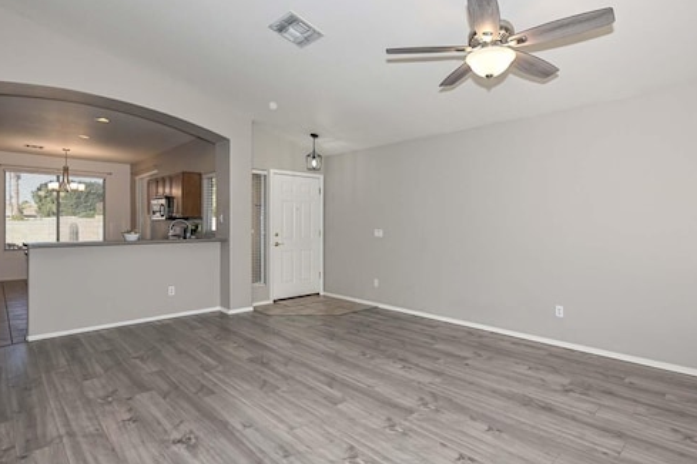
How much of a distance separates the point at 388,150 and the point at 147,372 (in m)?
4.19

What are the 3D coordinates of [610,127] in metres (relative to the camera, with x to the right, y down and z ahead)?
(2.62, -1.05, 3.67)

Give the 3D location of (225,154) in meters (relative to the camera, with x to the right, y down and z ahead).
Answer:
(-1.75, -1.13, 5.64)

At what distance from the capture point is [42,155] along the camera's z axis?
8841 millimetres

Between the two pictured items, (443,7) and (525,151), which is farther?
(525,151)

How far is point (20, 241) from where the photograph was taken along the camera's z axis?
28.9ft

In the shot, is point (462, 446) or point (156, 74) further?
point (156, 74)

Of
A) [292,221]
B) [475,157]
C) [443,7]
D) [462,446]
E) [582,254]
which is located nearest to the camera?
[462,446]

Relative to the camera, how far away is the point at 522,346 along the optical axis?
4126mm

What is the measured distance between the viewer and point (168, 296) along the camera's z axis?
5469mm

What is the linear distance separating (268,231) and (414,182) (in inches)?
97.7

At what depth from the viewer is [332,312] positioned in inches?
227

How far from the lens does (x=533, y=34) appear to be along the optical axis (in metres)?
2.10

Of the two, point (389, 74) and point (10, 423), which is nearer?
point (10, 423)

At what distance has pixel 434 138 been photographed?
5272mm

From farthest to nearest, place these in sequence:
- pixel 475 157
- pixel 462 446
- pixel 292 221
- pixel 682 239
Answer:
pixel 292 221
pixel 475 157
pixel 682 239
pixel 462 446

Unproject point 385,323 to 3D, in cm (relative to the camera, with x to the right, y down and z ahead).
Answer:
(51, 122, 516)

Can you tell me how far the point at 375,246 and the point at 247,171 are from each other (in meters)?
2.27

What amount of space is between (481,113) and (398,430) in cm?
351

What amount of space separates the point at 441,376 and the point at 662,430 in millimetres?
1547

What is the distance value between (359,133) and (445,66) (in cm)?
222

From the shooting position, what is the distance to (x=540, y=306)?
4.25 meters

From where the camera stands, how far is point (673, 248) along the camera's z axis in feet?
11.0
